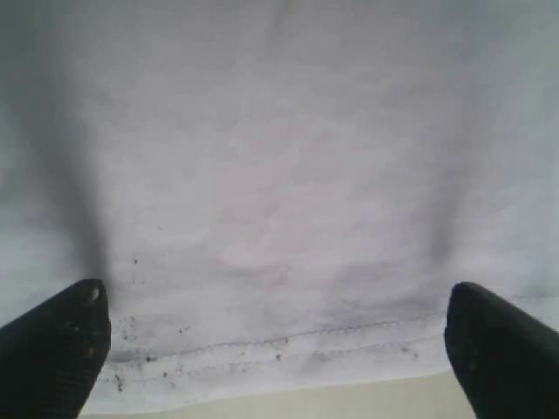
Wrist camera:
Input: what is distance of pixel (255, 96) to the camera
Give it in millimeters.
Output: 123 mm
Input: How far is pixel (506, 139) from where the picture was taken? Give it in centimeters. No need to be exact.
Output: 13 cm
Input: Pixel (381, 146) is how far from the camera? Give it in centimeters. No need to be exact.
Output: 13 cm
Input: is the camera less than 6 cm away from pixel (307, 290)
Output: No
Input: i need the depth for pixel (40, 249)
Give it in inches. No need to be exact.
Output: 5 in
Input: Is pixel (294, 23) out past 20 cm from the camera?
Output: No
